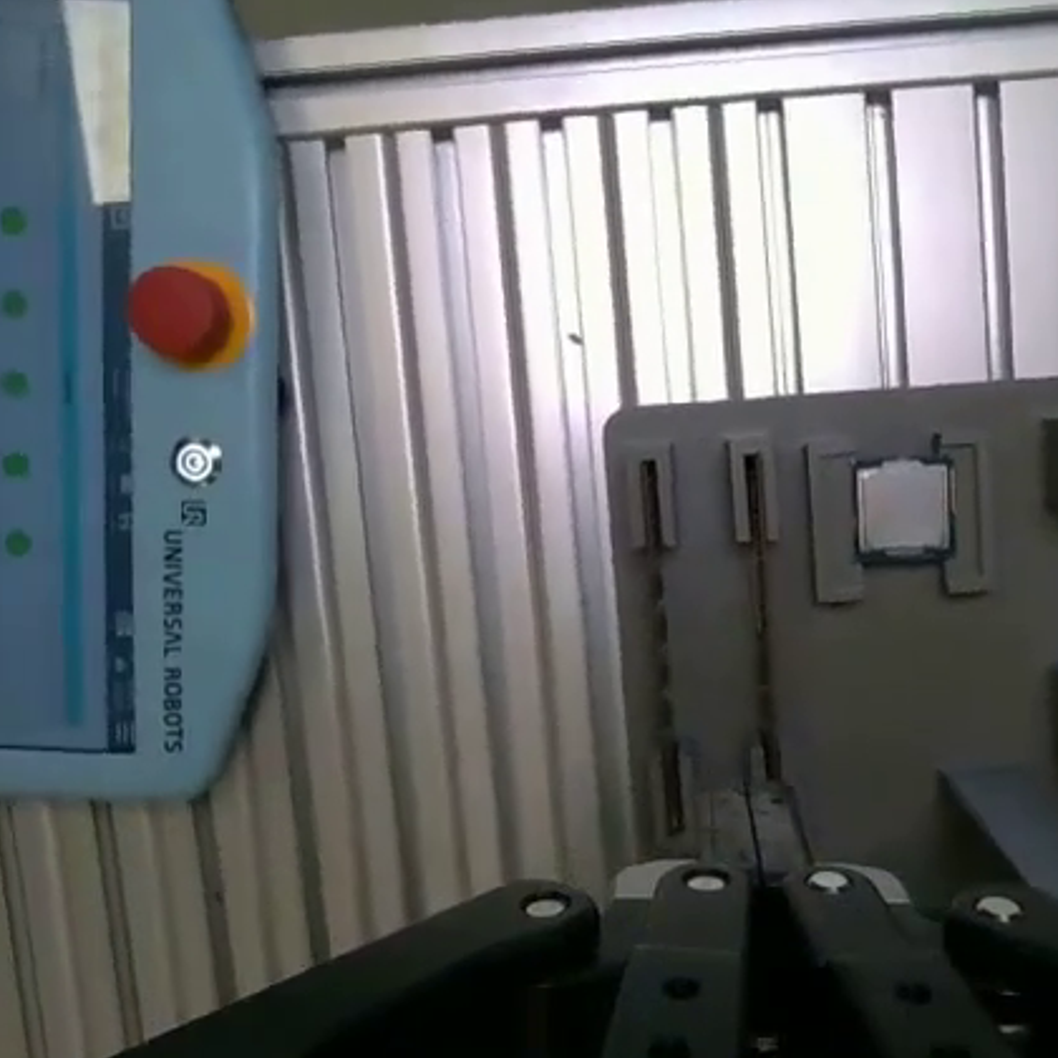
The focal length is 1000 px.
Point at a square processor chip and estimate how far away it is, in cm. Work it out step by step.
Location: (900, 507)
Edges: (903, 459), (903, 557)
Apparent span = 557 - 459 = 98 px
Actual span ≈ 3.5 cm
Depth = focal length × actual span / apparent span = 1000 × 3.5 / 98 = 35.7 cm
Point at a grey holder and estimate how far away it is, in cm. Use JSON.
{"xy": [920, 704], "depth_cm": 37.2}
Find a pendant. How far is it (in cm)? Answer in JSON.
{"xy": [13, 371], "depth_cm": 34.1}
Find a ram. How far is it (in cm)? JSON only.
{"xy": [666, 651], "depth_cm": 37.1}
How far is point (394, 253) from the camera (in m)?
0.37
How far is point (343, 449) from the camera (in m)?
0.37
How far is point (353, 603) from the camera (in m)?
0.38
